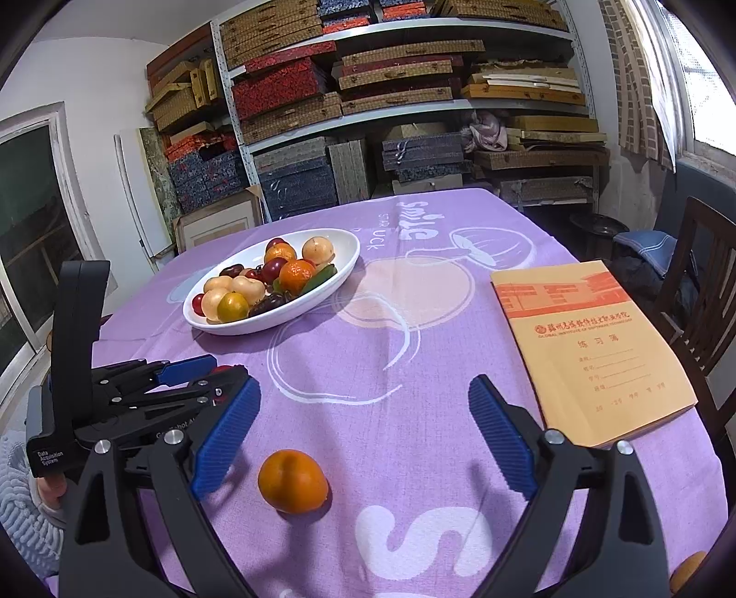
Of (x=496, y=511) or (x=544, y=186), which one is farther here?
(x=544, y=186)

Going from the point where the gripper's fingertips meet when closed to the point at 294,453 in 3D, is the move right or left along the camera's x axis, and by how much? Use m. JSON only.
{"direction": "left", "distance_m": 0.040}

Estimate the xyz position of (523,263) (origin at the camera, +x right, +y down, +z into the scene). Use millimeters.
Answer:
(199, -50, 308)

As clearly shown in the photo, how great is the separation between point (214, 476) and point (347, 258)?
325 millimetres

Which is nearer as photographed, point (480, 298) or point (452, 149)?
point (480, 298)

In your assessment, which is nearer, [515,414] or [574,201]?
[515,414]

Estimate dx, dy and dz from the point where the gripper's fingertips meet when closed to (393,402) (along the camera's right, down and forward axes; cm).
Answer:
(2.1, 3.5, 6.6)

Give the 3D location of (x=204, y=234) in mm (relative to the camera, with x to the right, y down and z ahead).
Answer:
(-920, -405, 1432)

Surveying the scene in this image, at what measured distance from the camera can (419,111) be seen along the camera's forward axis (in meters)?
1.088

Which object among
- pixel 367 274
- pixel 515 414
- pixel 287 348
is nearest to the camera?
pixel 515 414

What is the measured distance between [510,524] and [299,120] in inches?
59.43

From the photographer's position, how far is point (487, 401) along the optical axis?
95mm

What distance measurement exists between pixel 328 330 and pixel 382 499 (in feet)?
0.588

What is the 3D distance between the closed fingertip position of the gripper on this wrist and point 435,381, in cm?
9.4

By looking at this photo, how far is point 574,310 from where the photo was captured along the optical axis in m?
0.214

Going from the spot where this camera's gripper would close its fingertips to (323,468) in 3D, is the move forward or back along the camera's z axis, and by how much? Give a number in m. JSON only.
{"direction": "forward", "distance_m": 0.031}

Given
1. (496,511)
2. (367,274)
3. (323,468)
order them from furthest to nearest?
1. (367,274)
2. (323,468)
3. (496,511)

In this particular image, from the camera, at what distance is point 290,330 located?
29.7 cm

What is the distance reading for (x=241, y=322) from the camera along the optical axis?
0.259 meters

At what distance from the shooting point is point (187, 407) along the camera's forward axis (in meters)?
0.124

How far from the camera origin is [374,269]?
0.375 m

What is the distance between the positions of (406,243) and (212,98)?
5.264 ft

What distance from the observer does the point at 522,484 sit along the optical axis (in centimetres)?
6.1

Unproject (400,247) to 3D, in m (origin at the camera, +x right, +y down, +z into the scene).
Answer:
(0.057, -0.085, 0.420)

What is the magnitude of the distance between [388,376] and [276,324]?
13.1 cm

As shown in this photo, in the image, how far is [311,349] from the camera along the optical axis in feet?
0.867

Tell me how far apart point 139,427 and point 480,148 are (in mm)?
1571
